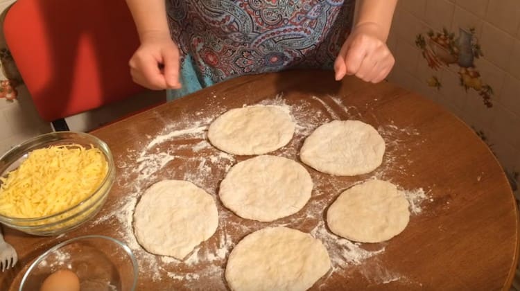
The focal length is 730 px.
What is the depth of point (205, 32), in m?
1.205
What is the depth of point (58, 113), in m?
1.449
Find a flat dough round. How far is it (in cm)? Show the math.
Location: (266, 188)
Endpoints: (218, 192), (312, 183)
Size in the image = sqrt((312 - 218)^2 + (192 - 183)^2) = 94 px
Actual size: about 13.5 cm
Depth = focal length * actual size / size in the image = 730 * 13.5 / 94 = 104.8 cm
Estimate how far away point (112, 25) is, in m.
1.400
